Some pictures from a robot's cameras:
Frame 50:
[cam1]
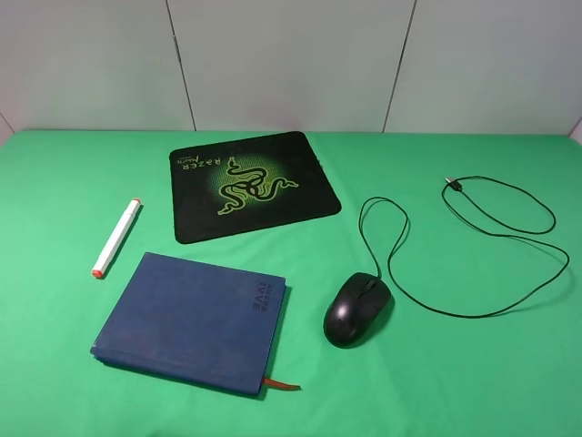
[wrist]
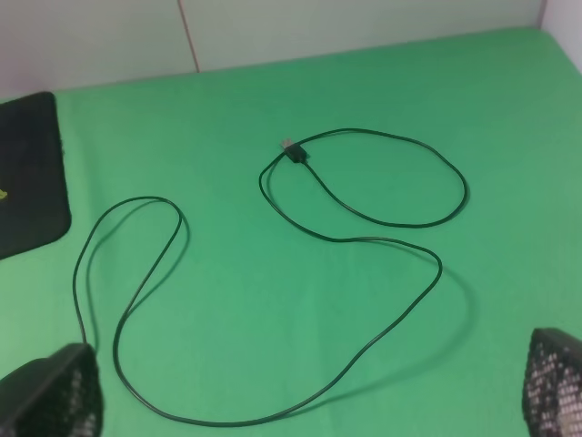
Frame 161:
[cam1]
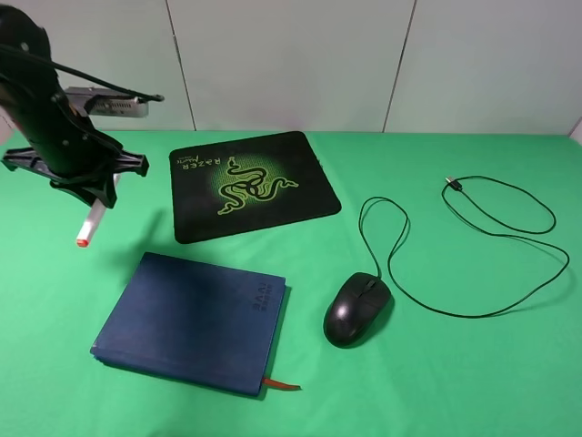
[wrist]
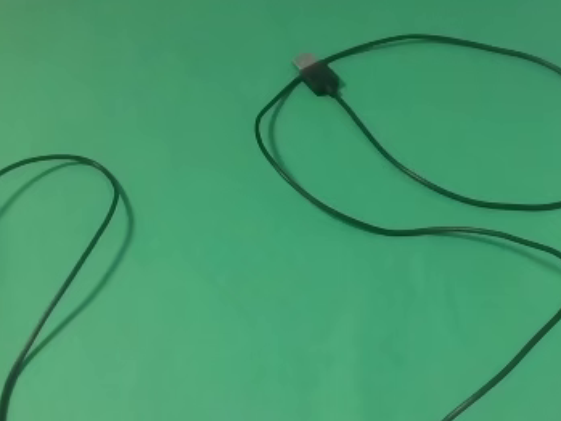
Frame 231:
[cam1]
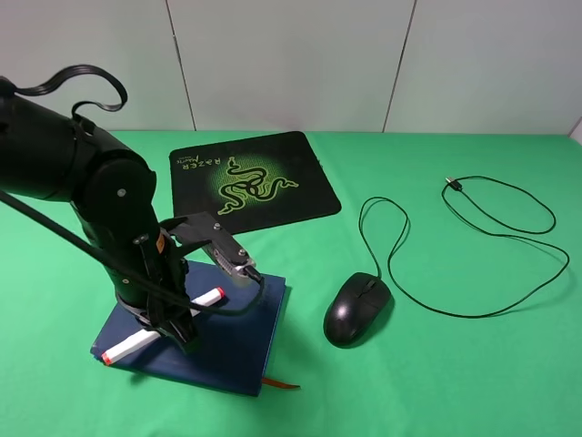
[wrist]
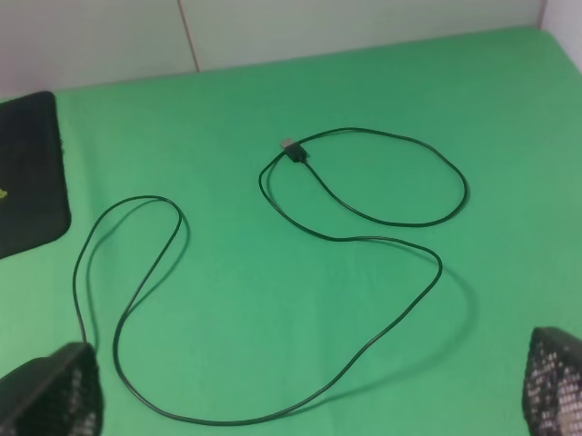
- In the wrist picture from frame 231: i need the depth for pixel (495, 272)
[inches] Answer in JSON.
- {"estimate_in": 16.2}
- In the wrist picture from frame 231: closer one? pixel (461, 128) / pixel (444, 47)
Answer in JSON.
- {"estimate": "pixel (461, 128)"}
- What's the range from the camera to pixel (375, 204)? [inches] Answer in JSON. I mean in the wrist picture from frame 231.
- {"estimate_in": 18.6}
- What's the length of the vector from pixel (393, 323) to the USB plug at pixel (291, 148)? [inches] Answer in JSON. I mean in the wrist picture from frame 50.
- {"estimate_in": 8.0}
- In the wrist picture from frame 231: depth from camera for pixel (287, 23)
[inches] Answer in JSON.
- {"estimate_in": 23.5}
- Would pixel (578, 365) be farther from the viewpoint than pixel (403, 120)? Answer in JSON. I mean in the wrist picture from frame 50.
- {"estimate": false}
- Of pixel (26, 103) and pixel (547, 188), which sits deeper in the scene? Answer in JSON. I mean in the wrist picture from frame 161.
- {"estimate": "pixel (26, 103)"}
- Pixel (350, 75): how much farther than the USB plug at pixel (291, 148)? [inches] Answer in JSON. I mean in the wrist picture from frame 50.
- {"estimate_in": 3.3}
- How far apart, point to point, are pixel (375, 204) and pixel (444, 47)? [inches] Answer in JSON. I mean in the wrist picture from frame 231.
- {"estimate_in": 9.9}
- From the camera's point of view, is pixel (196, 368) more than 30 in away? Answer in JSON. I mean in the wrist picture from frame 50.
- {"estimate": false}
